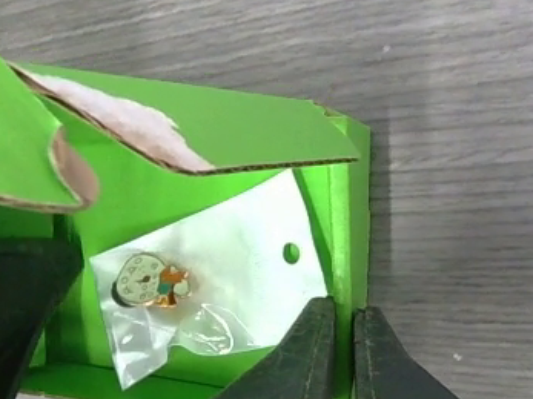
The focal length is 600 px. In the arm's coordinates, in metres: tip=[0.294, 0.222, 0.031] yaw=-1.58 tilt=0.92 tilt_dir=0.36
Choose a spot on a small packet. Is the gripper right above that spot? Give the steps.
Small packet: at (220, 281)
Spot straight below the gripper: (342, 319)
Offset right in the image ≈ -0.041 m
Offset up in the image ≈ 0.008 m
Image right, in the arm's axes = (cos(yaw), sin(yaw)) = (cos(-1.58), sin(-1.58)) = (-0.009, -1.000)
Image up, in the arm's axes = (-sin(yaw), cos(yaw)) = (1.000, -0.009)
Move = offset right × image right + offset up × image up = -0.041 × (-0.009, -1.000) + 0.008 × (1.000, -0.009) = (0.008, 0.041) m
Target = tip + move = (0.294, 0.222) + (0.008, 0.041) = (0.302, 0.263) m
Distance to move = √(0.008² + 0.041²) = 0.042 m
Lined up (within 0.02 m)? 0.042 ≥ 0.02, so no
